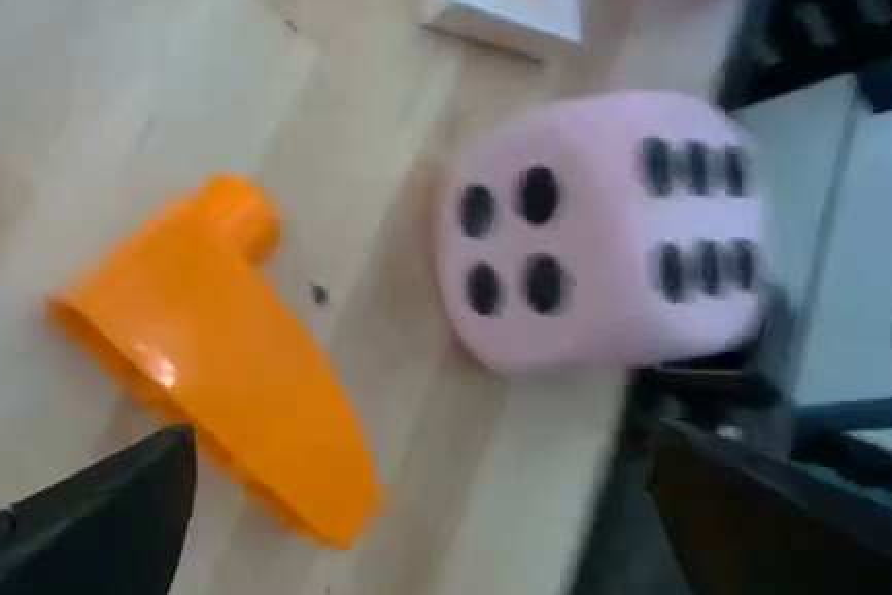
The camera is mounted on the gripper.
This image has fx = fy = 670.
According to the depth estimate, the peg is 6.2 inches from the camera.
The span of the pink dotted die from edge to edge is 3.9 inches.
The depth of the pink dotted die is 7.0 inches.
